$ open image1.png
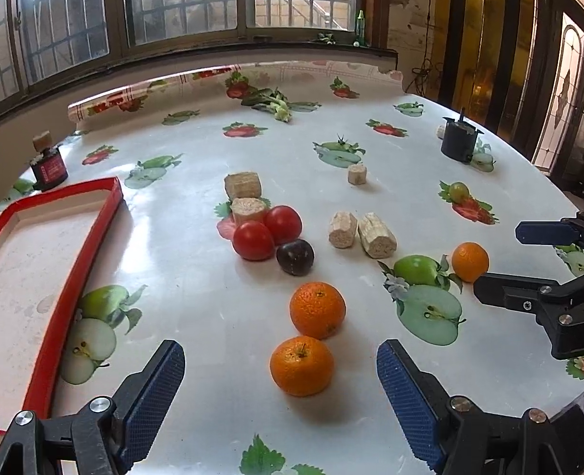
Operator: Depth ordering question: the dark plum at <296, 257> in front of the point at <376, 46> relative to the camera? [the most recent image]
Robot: Yes
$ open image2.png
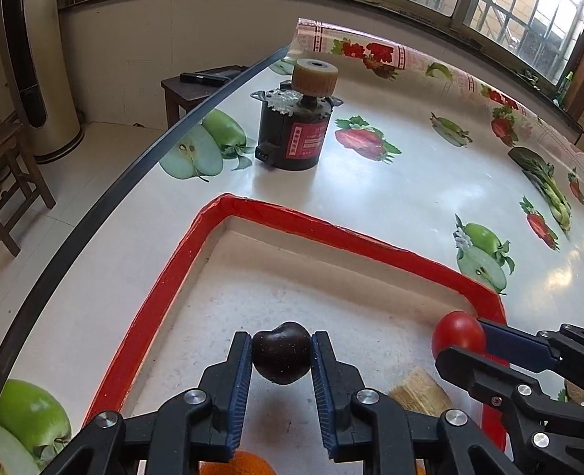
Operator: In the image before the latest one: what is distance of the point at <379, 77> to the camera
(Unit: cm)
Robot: 73.0 centimetres
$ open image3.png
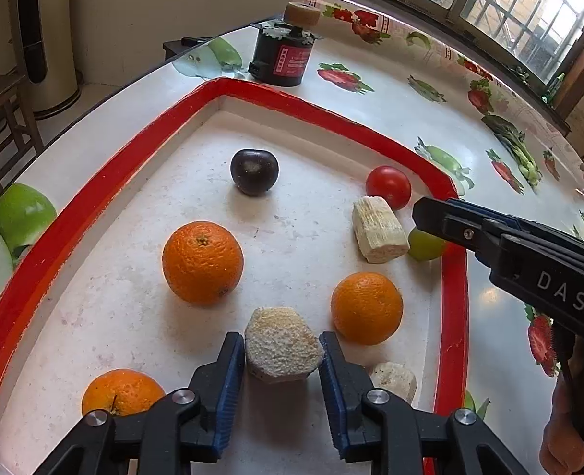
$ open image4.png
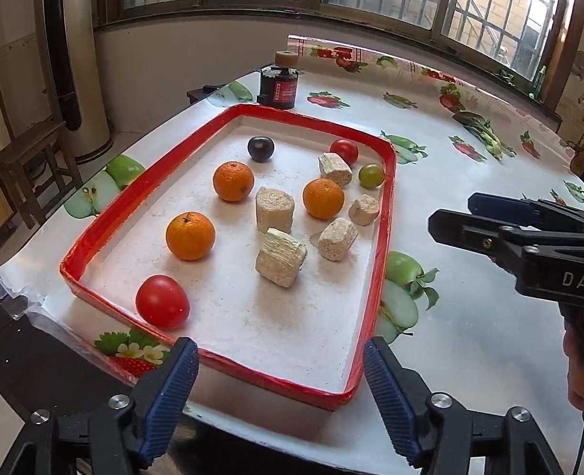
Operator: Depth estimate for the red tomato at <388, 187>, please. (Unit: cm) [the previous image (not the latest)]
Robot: 18.5 centimetres
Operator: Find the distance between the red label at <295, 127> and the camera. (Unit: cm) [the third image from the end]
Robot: 22.0 centimetres
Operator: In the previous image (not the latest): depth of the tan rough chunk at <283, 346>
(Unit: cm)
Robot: 10.1 centimetres
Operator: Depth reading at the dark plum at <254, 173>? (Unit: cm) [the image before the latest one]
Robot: 16.5 centimetres
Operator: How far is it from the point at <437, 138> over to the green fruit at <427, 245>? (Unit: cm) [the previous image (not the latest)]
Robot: 21.4 centimetres
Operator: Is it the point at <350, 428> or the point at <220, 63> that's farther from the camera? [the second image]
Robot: The point at <220, 63>
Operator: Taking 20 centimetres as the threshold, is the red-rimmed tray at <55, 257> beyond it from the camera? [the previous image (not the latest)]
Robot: No
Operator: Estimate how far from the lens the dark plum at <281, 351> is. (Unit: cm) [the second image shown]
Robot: 11.5 centimetres
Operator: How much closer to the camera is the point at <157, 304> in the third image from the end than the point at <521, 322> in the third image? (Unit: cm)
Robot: 5.8 centimetres
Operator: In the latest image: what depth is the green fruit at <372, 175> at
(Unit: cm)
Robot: 29.4 centimetres
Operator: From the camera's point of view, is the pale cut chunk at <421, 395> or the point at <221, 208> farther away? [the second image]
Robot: The point at <221, 208>
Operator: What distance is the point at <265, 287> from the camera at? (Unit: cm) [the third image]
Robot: 14.7 centimetres
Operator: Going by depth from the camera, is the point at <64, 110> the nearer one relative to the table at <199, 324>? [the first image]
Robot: No
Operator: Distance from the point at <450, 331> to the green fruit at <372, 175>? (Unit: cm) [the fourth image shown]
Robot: 17.0 centimetres
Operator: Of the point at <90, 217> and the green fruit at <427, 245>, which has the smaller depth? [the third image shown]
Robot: The point at <90, 217>
